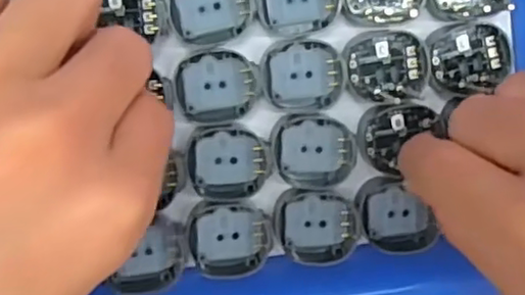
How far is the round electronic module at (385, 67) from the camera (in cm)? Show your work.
Opposite edges: (345, 67), (426, 67)
Actual span: about 2.8 cm
Span in pixels = 426 - 345 = 81 px
Focal length: about 660 px
Depth = focal length * actual span / span in pixels = 660 * 2.8 / 81 = 22.8 cm
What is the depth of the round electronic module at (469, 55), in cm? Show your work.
Opposite edges: (428, 59), (512, 59)
Actual span: about 3.0 cm
Span in pixels = 512 - 428 = 84 px
Depth = focal length * actual span / span in pixels = 660 * 3.0 / 84 = 23.6 cm
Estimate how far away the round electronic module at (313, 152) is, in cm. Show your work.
Opposite edges: (273, 151), (354, 151)
Actual span: about 2.8 cm
Span in pixels = 354 - 273 = 81 px
Depth = focal length * actual span / span in pixels = 660 * 2.8 / 81 = 22.8 cm
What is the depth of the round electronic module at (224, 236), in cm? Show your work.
Opposite edges: (188, 240), (270, 240)
Actual span: about 2.9 cm
Span in pixels = 270 - 188 = 82 px
Depth = focal length * actual span / span in pixels = 660 * 2.9 / 82 = 23.3 cm
